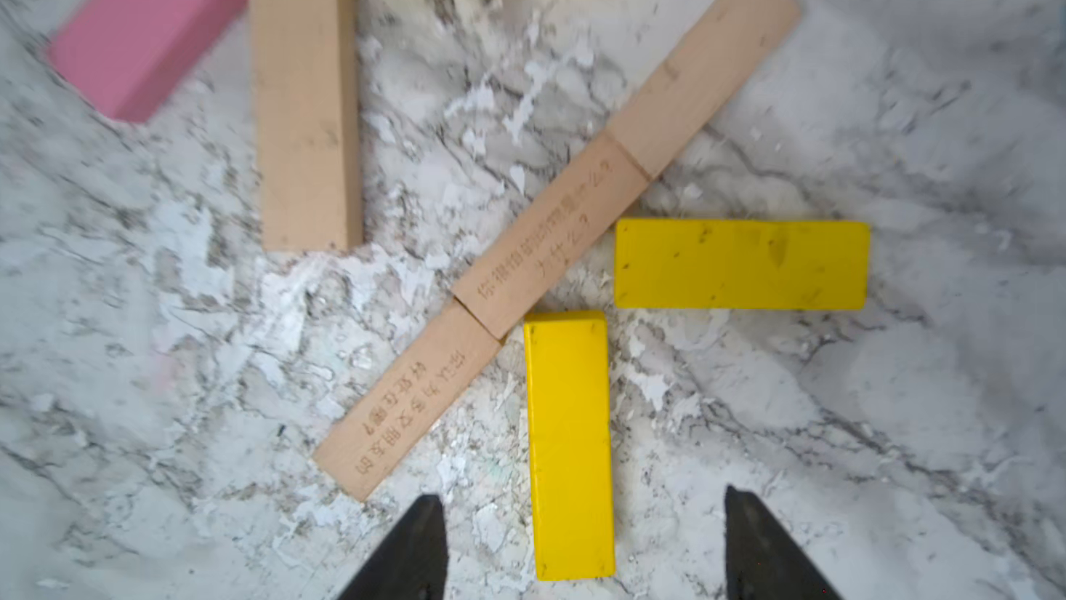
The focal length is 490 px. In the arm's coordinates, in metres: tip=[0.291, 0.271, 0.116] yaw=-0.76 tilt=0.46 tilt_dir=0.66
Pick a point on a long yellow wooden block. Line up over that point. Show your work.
Long yellow wooden block: at (570, 442)
Going straight down, the gripper lands at: (559, 395)
Offset right in the picture ≈ 0.005 m
Offset up in the picture ≈ -0.016 m
Picture right, in the arm's axes = (cos(yaw), sin(yaw)) = (cos(-0.76), sin(-0.76)) = (0.725, -0.689)
Picture up, in the arm's axes = (-sin(yaw), cos(yaw)) = (0.689, 0.725)
Move = offset right × picture right + offset up × picture up = 0.005 × (0.725, -0.689) + (-0.016) × (0.689, 0.725) = (-0.007, -0.015) m
Target = tip + move = (0.291, 0.271) + (-0.007, -0.015) = (0.284, 0.256) m
Distance to move = √((-0.007)² + (-0.015)²) = 0.017 m
Lined up before moving (within 0.02 m)? 0.017 < 0.02, so yes
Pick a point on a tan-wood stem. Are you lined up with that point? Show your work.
Tan-wood stem: at (556, 229)
Going straight down, the gripper lands at: (559, 395)
Offset right in the picture ≈ -0.001 m
Offset up in the picture ≈ 0.056 m
Picture right, in the arm's axes = (cos(yaw), sin(yaw)) = (cos(-0.76), sin(-0.76)) = (0.725, -0.689)
Picture up, in the arm's axes = (-sin(yaw), cos(yaw)) = (0.689, 0.725)
Move = offset right × picture right + offset up × picture up = -0.001 × (0.725, -0.689) + 0.056 × (0.689, 0.725) = (0.038, 0.041) m
Target = tip + move = (0.291, 0.271) + (0.038, 0.041) = (0.329, 0.312) m
Distance to move = √(0.038² + 0.041²) = 0.056 m
Lined up (within 0.02 m)? 0.056 ≥ 0.02, so no
